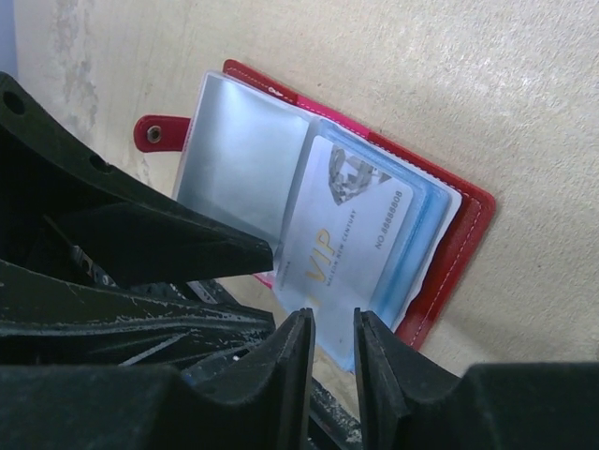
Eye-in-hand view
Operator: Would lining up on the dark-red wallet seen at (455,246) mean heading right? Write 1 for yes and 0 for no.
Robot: 1
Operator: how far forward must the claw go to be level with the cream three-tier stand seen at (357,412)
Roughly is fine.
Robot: cream three-tier stand not visible
